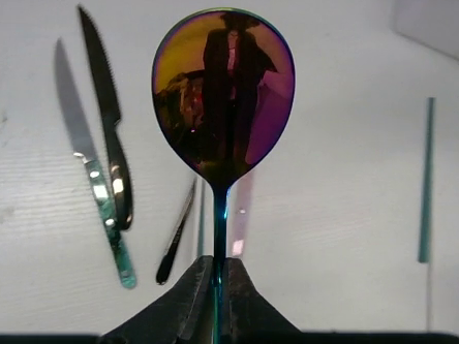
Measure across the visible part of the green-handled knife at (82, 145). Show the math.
Actual size ≈ 21.9 cm
Edge pixels: (54, 56), (128, 287)
Apparent size = √((128 - 54)² + (287 - 56)²) = 243 px
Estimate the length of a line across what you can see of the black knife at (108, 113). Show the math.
Actual size ≈ 19.7 cm
Edge pixels: (92, 21), (129, 226)
Apparent size = √((129 - 92)² + (226 - 21)²) = 208 px
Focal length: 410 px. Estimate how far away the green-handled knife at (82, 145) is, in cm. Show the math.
Distance = focal length · actual size / apparent size = 410 · 21.9 / 243 = 37.0 cm
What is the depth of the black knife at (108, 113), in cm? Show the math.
Distance = focal length · actual size / apparent size = 410 · 19.7 / 208 = 38.8 cm
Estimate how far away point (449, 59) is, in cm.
46.8
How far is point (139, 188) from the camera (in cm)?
36.2
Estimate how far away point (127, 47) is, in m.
0.38
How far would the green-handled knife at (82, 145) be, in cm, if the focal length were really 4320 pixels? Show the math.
Distance = focal length · actual size / apparent size = 4320 · 21.9 / 243 = 389.3 cm
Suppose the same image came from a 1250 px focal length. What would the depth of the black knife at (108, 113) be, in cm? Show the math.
Distance = focal length · actual size / apparent size = 1250 · 19.7 / 208 = 118.4 cm
